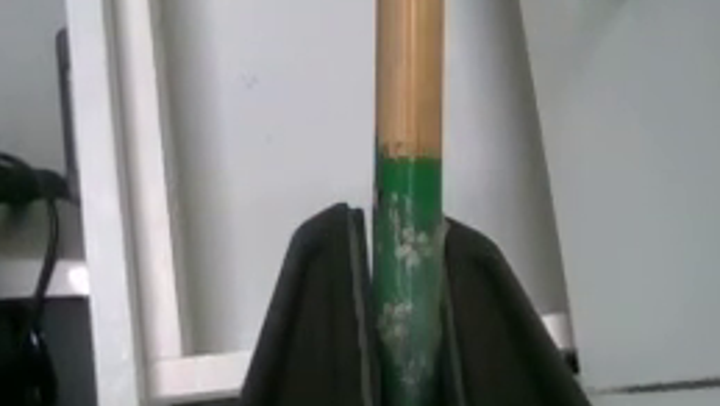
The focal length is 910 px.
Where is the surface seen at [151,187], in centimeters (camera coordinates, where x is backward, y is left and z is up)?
(-43.7, 10.1, 0.7)

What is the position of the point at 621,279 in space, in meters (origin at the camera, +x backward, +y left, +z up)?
(-0.371, -0.106, -0.032)

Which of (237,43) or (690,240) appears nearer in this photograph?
(690,240)

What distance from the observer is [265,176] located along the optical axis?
59.3cm

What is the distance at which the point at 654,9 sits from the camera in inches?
12.73

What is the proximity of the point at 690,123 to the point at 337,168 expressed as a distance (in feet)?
1.042

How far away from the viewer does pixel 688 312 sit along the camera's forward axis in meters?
0.327

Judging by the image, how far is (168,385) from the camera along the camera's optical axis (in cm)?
42.1

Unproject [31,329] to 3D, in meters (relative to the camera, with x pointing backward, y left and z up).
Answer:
(-0.693, 0.257, -0.100)

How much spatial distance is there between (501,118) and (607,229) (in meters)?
0.251

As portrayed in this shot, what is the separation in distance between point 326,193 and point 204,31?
0.135 metres

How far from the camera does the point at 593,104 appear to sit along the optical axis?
14.90 inches

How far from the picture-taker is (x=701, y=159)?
307mm

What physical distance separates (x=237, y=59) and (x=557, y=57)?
0.865ft

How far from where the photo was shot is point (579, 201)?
40.1 cm

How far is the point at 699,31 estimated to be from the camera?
0.981 ft

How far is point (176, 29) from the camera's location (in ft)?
1.977

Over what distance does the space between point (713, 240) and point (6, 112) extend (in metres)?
0.792

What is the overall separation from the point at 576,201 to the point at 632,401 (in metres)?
0.090
